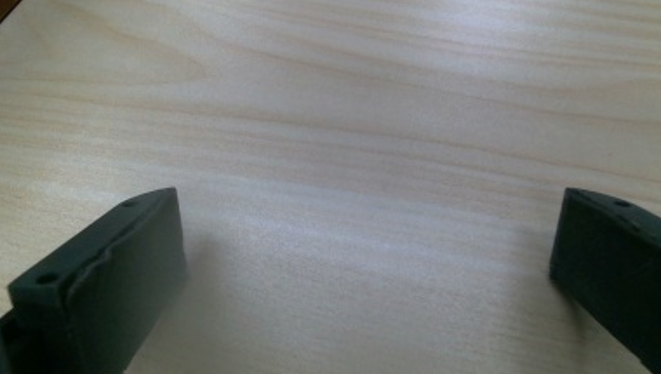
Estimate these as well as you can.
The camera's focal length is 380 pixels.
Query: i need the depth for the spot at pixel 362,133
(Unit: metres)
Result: Approximately 0.115 metres.
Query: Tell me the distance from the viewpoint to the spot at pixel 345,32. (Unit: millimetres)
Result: 133 millimetres from the camera.
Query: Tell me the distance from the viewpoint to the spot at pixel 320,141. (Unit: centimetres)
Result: Around 11.4 centimetres.
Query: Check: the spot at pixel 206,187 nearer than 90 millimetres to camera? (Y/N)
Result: N
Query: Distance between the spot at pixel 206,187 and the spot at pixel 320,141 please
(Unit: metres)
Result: They're about 0.036 metres apart.
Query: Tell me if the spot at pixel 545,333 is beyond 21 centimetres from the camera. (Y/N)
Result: N
